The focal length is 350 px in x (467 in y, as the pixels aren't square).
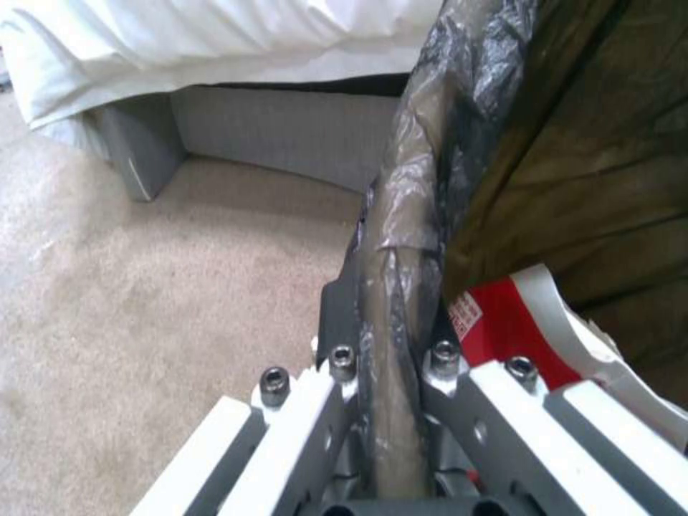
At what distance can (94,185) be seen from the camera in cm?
81.5

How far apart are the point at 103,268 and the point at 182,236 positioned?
148 mm

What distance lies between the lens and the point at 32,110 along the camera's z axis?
555 mm

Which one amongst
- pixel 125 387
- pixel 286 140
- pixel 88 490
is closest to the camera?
pixel 88 490

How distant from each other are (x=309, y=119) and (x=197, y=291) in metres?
0.311

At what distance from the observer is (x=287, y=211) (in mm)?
705

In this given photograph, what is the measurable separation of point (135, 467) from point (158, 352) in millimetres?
135

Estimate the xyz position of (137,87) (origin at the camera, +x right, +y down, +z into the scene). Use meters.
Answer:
(-0.350, -0.222, 0.588)

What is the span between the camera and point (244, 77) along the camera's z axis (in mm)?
532

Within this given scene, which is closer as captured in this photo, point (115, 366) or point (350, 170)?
point (115, 366)

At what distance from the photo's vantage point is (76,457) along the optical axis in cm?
45.7

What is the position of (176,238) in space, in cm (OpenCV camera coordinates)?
(-32.8, -3.4, 68.3)

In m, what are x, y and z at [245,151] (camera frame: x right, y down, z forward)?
(-0.221, -0.184, 0.783)

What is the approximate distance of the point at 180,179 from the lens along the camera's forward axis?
0.798m

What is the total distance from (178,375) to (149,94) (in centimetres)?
46.4

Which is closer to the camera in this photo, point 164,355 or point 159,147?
point 164,355

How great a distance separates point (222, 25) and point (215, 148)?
0.370 metres

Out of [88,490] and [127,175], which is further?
[127,175]

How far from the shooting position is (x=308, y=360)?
0.507m

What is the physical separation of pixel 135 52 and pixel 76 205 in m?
0.410

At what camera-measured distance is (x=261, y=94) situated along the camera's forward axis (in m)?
0.683

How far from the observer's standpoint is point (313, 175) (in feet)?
2.450

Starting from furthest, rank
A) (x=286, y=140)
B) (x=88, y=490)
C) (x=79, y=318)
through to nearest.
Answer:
(x=286, y=140) → (x=79, y=318) → (x=88, y=490)
